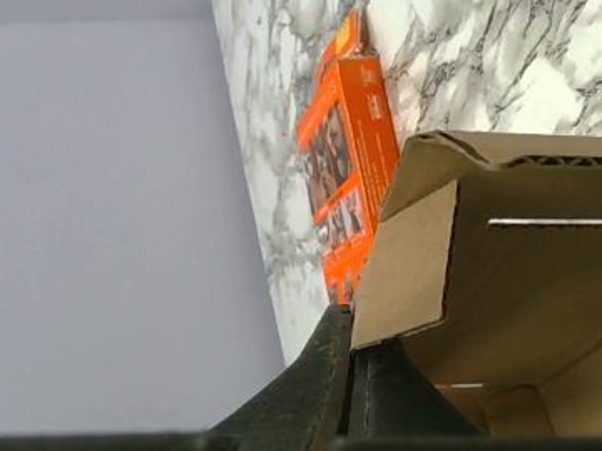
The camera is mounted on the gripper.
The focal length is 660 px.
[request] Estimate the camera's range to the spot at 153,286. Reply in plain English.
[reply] The range from the camera to the spot at 153,286 is 0.749 m.
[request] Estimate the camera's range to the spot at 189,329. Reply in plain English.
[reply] The range from the camera to the spot at 189,329 is 0.739 m.
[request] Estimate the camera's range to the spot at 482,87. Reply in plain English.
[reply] The range from the camera to the spot at 482,87 is 0.243 m.
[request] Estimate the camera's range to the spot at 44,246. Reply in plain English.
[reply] The range from the camera to the spot at 44,246 is 0.742 m.
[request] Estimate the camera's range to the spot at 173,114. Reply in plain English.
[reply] The range from the camera to the spot at 173,114 is 0.823 m.
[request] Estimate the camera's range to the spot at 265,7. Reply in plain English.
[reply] The range from the camera to the spot at 265,7 is 0.570 m.
